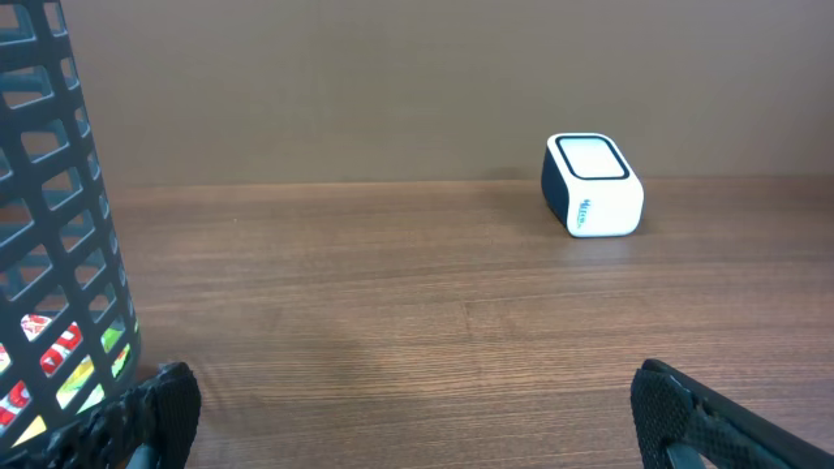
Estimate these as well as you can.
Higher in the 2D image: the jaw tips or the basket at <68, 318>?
the basket at <68, 318>

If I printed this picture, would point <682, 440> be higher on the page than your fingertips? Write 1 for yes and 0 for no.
0

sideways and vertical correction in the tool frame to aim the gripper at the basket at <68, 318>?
left 16.7 centimeters, then down 5.2 centimeters

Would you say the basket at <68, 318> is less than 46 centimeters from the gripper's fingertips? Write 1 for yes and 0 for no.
1

